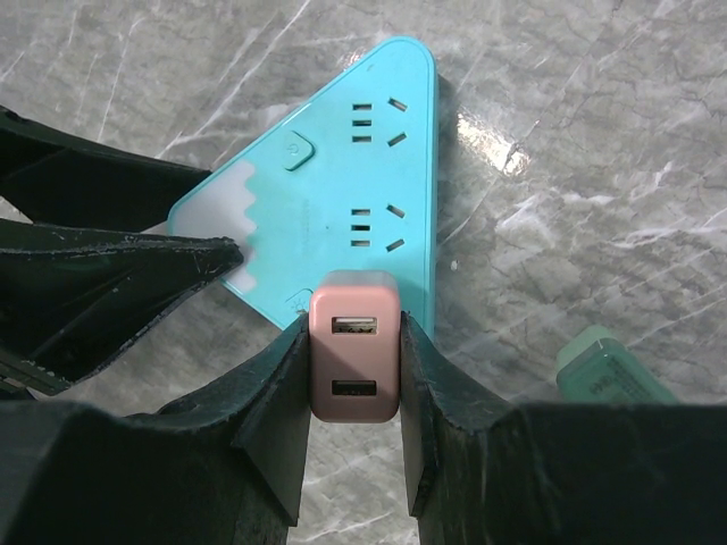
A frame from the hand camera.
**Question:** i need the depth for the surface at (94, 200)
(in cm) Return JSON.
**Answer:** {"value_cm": 19.8}

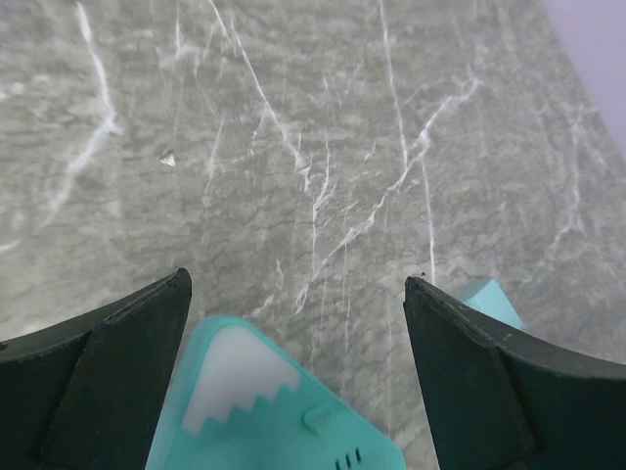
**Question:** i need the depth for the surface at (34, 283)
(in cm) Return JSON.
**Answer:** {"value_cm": 19.2}

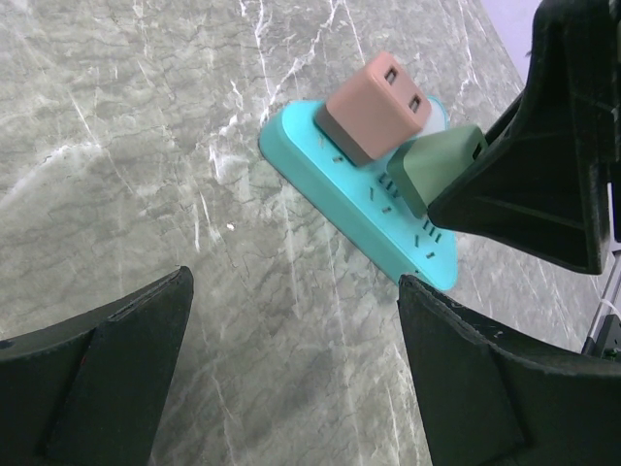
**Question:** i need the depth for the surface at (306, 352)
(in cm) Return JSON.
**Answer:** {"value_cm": 19.7}

